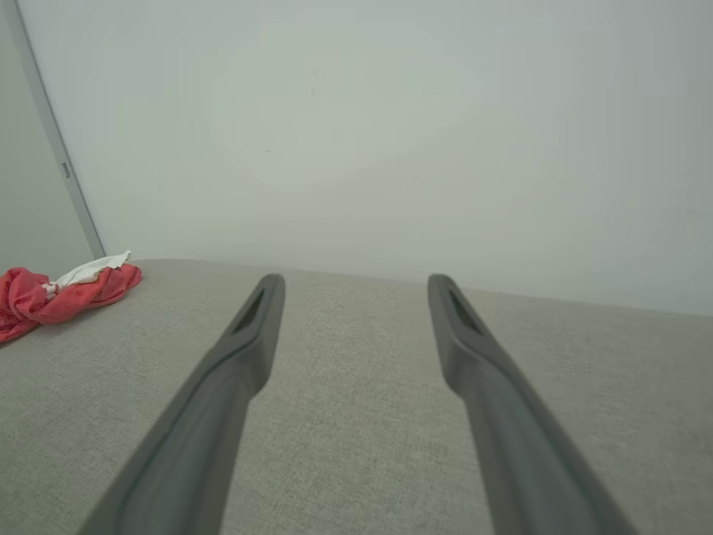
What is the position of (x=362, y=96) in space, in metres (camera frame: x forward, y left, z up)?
(0.569, -0.009, 0.270)

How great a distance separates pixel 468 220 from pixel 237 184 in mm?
457

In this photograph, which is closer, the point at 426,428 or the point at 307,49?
the point at 426,428

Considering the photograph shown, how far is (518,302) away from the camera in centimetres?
42.0

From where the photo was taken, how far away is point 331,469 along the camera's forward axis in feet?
0.770

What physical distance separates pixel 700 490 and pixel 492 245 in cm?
41.7

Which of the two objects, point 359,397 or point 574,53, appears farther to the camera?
point 574,53

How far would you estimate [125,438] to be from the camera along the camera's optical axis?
0.272m

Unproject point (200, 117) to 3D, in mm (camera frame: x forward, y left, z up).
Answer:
(701, 306, 294)

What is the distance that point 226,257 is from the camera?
32.62 inches

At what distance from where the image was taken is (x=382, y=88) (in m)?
0.553

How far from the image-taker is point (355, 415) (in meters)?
0.272

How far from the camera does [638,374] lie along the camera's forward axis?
29.2 centimetres

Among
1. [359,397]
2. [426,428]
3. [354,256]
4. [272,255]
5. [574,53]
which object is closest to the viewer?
[426,428]

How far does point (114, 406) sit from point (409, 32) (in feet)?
1.881

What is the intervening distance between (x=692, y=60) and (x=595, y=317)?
1.098ft

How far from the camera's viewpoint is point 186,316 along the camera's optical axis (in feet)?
1.412

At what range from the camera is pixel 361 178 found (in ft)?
2.050

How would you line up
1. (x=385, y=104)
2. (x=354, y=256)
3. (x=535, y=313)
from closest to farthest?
(x=535, y=313), (x=385, y=104), (x=354, y=256)

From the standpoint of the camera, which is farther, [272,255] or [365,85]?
[272,255]

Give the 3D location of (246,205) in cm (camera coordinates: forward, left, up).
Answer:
(74.4, 22.5, 12.8)

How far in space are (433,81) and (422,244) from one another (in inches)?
10.06

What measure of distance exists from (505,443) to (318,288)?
42.6 centimetres
